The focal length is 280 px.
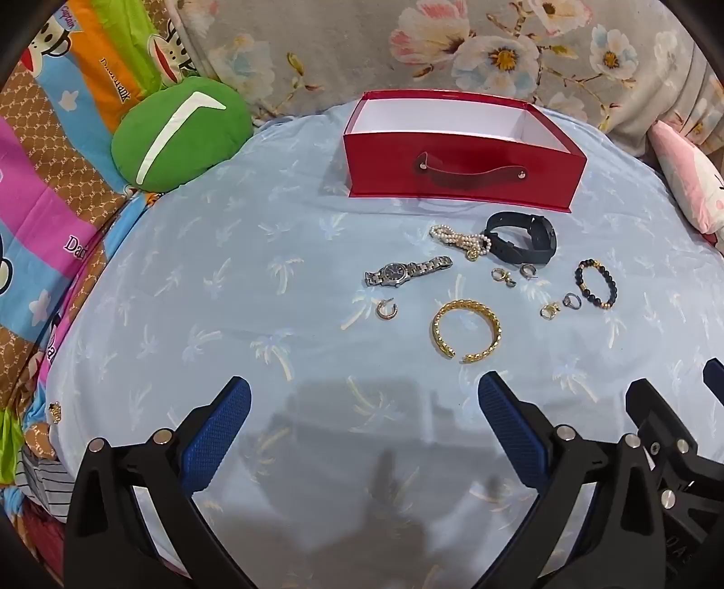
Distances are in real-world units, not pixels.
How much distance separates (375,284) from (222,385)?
0.172 metres

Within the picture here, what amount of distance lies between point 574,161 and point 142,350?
1.910 feet

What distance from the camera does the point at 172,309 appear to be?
0.279 m

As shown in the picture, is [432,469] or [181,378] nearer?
[432,469]

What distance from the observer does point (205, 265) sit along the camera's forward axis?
31.7cm

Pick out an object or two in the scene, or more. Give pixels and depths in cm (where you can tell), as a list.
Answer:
- empty red box (457, 159): 29.7 cm
- pearl strand (459, 240)
- green round pillow (180, 132): 45.2 cm
- black bead bracelet (595, 283)
- silver watch (405, 271): 26.6 cm
- colourful cartoon sheet (45, 181)

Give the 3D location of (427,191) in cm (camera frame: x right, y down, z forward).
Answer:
(8.7, -13.6, 34.6)

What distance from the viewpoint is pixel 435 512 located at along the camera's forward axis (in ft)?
0.467

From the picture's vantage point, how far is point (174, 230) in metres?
0.386

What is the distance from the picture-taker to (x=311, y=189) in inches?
15.36

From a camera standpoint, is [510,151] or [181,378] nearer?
[181,378]

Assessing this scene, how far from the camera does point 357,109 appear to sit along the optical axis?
1.217ft

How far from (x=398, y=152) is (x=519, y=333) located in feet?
0.796

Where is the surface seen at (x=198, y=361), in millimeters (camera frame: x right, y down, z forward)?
(-160, 66, 234)

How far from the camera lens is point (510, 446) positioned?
0.076 metres

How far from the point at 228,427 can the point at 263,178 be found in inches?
17.87

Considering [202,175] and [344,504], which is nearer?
[344,504]

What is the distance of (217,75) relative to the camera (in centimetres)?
48.1
